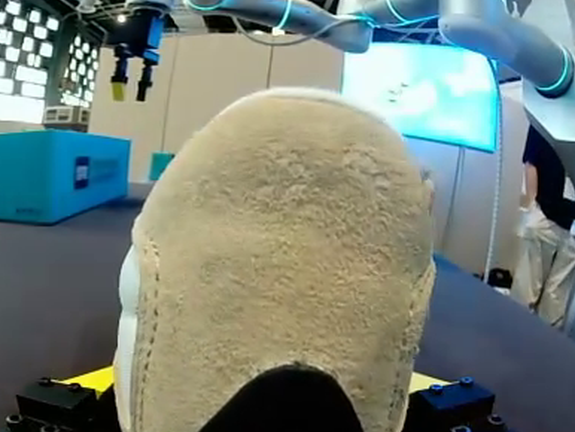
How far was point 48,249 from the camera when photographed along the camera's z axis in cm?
27.6

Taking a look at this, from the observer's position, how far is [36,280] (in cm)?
20.1

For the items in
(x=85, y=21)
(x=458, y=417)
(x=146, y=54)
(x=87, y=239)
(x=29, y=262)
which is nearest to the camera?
(x=458, y=417)

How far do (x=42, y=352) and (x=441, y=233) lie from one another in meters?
2.591

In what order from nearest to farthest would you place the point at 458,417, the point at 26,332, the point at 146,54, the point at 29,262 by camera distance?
the point at 458,417, the point at 26,332, the point at 29,262, the point at 146,54

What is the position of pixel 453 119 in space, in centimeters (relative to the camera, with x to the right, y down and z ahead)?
(98.0, -57.9, 161.4)

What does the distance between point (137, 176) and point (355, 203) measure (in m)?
2.677

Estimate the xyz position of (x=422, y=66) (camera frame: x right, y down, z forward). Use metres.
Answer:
(0.863, -0.957, 1.709)

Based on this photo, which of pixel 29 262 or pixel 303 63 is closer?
pixel 29 262

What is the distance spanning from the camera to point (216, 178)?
0.051 metres

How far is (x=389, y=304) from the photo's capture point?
0.050 m

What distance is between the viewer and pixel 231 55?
220.0 cm

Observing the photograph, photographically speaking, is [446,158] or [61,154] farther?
[446,158]

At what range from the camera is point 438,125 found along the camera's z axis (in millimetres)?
1669

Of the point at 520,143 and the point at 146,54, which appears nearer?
the point at 146,54

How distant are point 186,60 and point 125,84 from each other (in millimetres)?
2075

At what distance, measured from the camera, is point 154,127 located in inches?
91.82

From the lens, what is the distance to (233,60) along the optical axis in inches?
86.80

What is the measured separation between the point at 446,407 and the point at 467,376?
144 mm

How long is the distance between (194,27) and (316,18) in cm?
592.3

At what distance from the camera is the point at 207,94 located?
88.91 inches

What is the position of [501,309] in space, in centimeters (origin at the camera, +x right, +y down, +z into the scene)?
(25.5, 10.0, 29.7)

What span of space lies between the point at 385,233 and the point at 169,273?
3.7 cm
